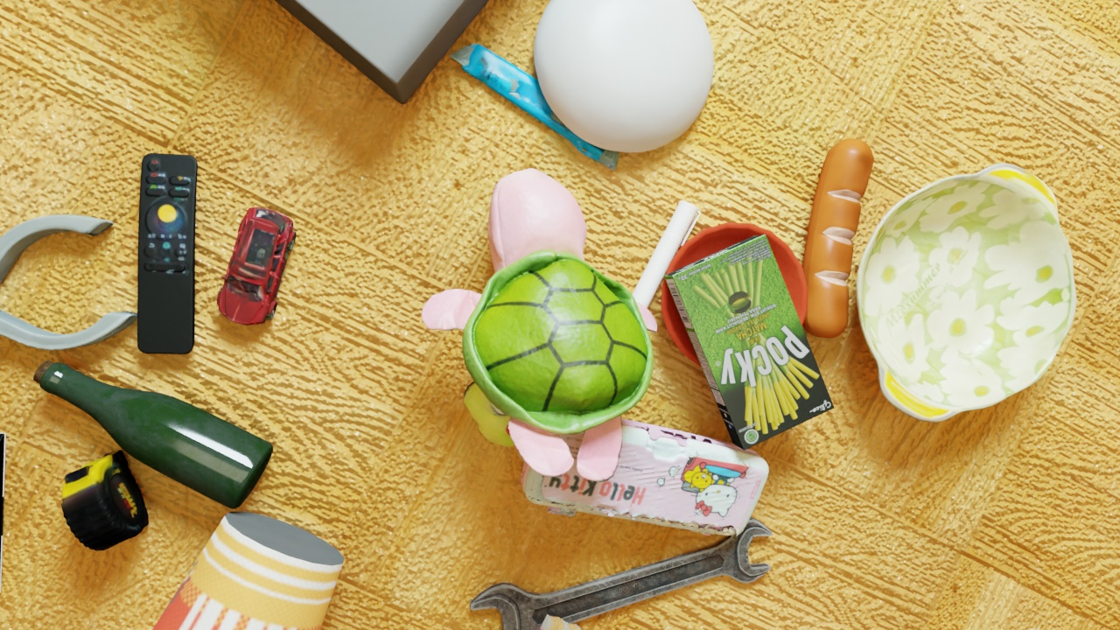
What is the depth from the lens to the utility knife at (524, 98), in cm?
64.2
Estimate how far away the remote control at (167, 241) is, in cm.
61.1
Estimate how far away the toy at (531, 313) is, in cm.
58.6
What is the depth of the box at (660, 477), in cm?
63.2
